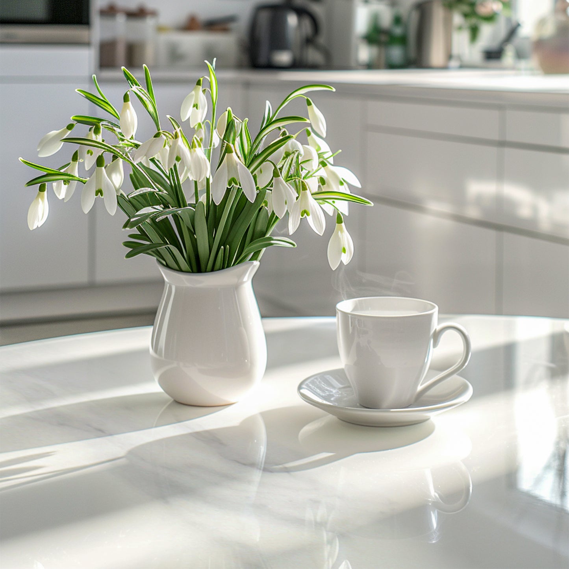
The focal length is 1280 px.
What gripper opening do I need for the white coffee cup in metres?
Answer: approx. 0.098 meters
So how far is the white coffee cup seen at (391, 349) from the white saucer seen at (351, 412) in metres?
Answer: approx. 0.063 meters
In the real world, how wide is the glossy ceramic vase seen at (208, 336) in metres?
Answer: approx. 0.100 meters
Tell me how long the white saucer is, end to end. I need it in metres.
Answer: approx. 0.146 meters
